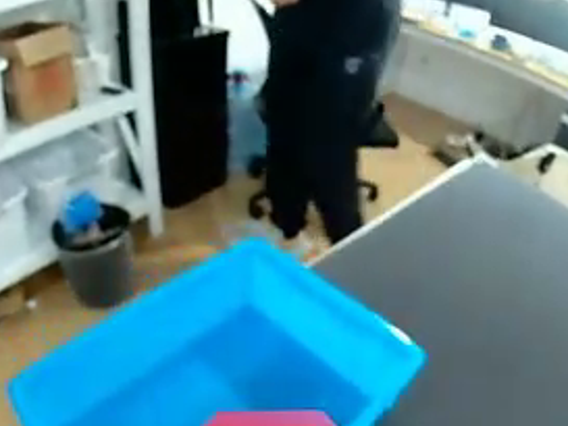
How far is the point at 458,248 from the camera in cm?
50.4

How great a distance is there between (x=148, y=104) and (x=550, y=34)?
237.2 cm

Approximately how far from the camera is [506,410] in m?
0.316

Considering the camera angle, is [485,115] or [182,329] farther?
[485,115]

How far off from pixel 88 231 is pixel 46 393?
1076mm

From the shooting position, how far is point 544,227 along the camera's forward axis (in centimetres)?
56.9

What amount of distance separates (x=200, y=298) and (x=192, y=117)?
1425 mm

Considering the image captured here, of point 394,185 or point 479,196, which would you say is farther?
point 394,185

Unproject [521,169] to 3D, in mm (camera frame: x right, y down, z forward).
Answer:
(747, -164, 1249)

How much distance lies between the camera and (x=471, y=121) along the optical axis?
2.888 m

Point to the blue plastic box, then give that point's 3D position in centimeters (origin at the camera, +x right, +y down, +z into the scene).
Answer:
[211, 373], at (-5.7, 12.4, 32.4)

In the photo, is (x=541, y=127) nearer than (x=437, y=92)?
Yes

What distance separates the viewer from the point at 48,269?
1.423m

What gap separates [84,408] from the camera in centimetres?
27.2

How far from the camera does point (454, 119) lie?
2994mm

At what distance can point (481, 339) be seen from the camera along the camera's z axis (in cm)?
38.3

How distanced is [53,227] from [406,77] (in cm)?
272.9

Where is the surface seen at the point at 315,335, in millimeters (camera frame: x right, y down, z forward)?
(25, 97, 340)
